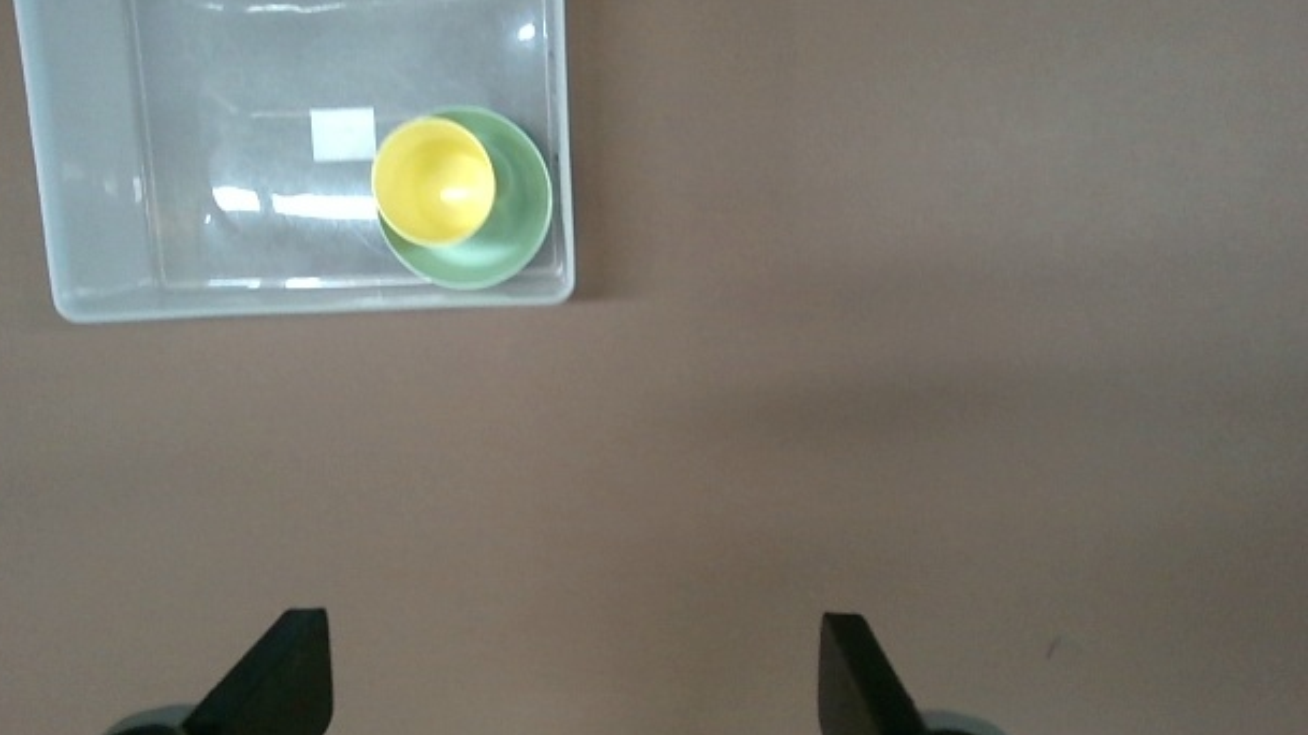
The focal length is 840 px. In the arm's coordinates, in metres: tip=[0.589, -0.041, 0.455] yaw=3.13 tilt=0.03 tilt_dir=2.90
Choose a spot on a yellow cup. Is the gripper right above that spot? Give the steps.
Yellow cup: pixel (432, 168)
Going straight down, the gripper lands at: (597, 374)
Error right in the picture ~ -0.097 m
Error up in the picture ~ 0.141 m
Picture right, in the arm's axes = (cos(yaw), sin(yaw)) = (cos(3.13), sin(3.13)) = (-1.000, 0.012)
Picture up, in the arm's axes = (-sin(yaw), cos(yaw)) = (-0.012, -1.000)
Move = error right * picture right + error up * picture up = -0.097 * (-1.000, 0.012) + 0.141 * (-0.012, -1.000) = (0.095, -0.142) m
Target = tip + move = (0.589, -0.041) + (0.095, -0.142) = (0.684, -0.183) m
Distance to move = sqrt(0.095**2 + (-0.142)**2) = 0.171 m
Lined up (within 0.02 m)? 0.171 >= 0.02, so no
